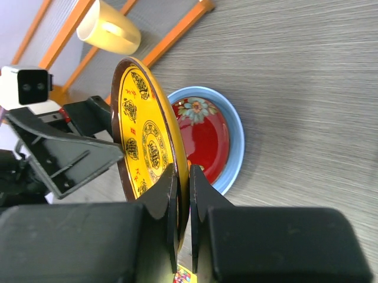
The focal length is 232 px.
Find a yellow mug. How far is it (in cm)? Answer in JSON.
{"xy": [112, 26], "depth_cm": 38.4}
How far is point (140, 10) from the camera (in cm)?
50.2
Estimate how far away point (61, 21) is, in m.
0.408
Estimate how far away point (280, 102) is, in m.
0.313
